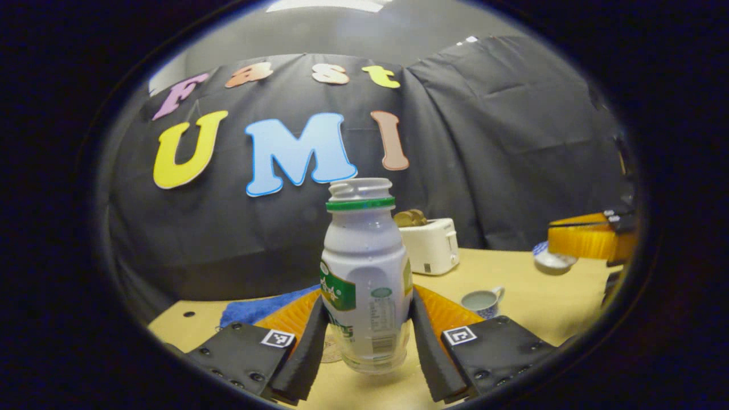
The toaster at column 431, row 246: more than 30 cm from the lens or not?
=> yes
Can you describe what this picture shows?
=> A gripper holds a whitish plastic bottle above a light tabletop with a toaster, a cup and a blue cloth, in front of a black curtain with colourful letters.
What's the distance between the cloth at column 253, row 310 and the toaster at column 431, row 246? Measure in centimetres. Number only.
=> 53.3
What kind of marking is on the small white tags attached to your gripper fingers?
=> Black-and-white square marker patterns
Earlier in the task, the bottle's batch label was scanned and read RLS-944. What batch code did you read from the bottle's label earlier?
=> The batch code was RLS-944.
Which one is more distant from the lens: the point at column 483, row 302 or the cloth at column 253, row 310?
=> cloth
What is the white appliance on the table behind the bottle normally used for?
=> Toasting bread
